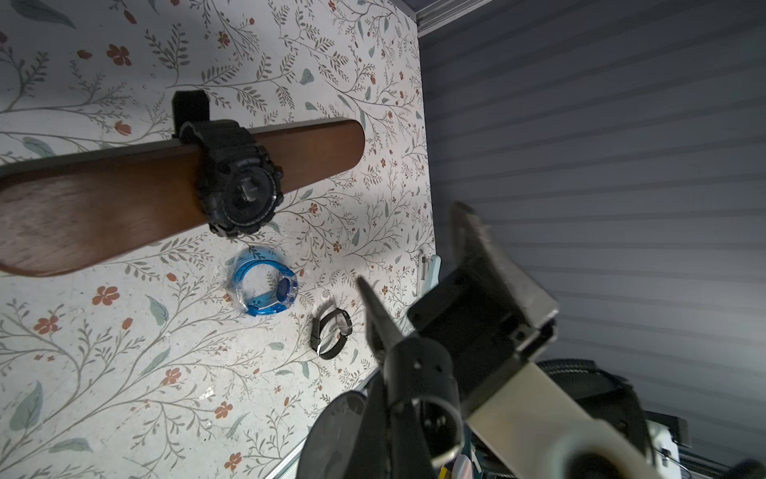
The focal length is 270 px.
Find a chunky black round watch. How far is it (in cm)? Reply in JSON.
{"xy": [240, 195], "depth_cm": 16.6}
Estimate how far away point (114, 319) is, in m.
0.24
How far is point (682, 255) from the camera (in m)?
0.52
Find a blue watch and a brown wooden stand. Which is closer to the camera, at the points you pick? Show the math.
Blue watch: pixel (269, 303), depth ≈ 35.7 cm
Brown wooden stand: pixel (86, 206), depth ≈ 11.8 cm
Depths: 11.8 < 35.7
Closer to the camera: brown wooden stand
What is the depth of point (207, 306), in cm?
29.6
